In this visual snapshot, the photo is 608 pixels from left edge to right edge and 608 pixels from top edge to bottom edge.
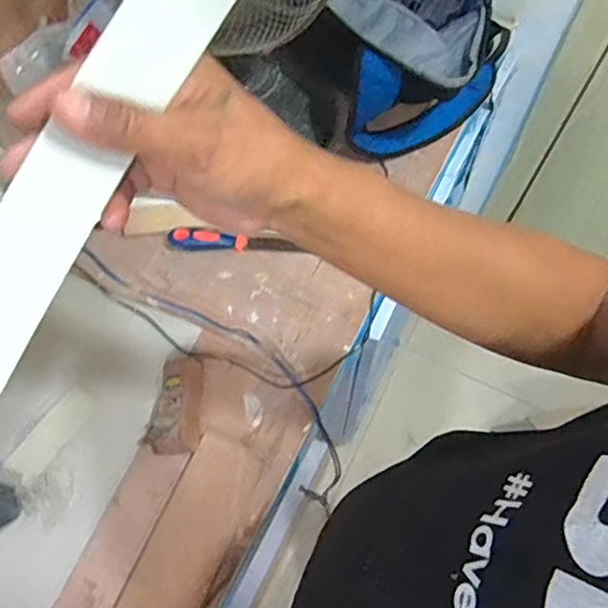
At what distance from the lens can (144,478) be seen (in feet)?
2.275

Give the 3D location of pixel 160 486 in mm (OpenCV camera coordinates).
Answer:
(-169, 214, 691)

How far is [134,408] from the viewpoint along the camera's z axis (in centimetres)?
73.4

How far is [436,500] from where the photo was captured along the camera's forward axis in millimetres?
523

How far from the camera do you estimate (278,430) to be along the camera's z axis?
71.2 centimetres

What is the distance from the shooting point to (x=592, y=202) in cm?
128.7

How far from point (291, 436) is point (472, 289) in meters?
0.408

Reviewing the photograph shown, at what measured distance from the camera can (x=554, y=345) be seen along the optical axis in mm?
395

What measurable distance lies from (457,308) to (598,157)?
1.013 meters

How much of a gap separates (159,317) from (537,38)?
82.3cm

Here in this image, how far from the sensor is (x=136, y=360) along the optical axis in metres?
0.767

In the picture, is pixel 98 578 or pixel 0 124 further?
pixel 0 124

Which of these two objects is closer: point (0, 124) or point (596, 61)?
point (0, 124)

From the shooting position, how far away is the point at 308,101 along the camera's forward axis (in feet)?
2.908

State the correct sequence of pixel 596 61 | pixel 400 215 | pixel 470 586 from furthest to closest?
1. pixel 596 61
2. pixel 400 215
3. pixel 470 586

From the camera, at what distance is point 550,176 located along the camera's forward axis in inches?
50.48

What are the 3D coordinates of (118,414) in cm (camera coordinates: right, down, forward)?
(-23.0, 13.7, 72.9)

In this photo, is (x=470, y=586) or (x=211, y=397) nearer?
(x=470, y=586)

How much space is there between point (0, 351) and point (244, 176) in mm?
144

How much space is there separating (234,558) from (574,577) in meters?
0.507

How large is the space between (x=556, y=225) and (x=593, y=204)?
0.093m

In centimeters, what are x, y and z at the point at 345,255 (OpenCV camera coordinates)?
(2.4, -2.9, 34.9)

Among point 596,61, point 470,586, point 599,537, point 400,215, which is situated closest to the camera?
point 599,537
